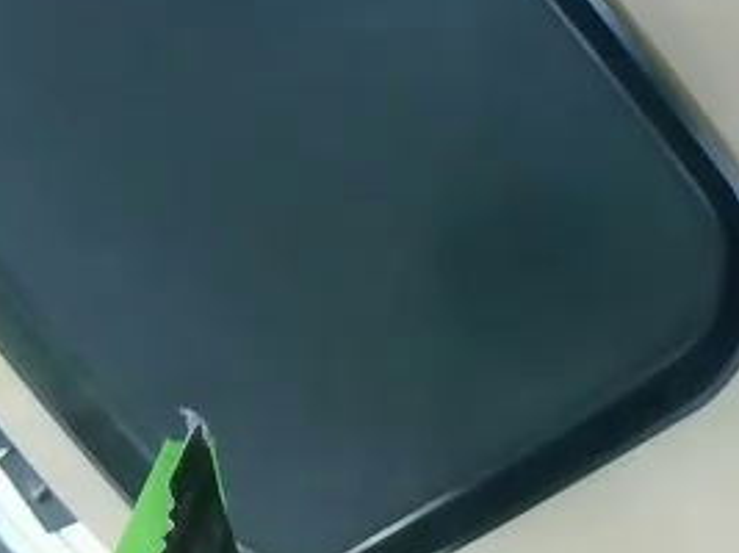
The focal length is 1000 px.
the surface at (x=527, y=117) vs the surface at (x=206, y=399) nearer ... the surface at (x=527, y=117)
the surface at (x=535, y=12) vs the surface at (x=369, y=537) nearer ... the surface at (x=535, y=12)
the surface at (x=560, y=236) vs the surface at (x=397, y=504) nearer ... the surface at (x=560, y=236)
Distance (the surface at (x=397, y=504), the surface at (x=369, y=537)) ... 2.0 centimeters
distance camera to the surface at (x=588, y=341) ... 32.0 centimeters
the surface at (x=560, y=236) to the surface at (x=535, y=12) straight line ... 7.1 centimeters
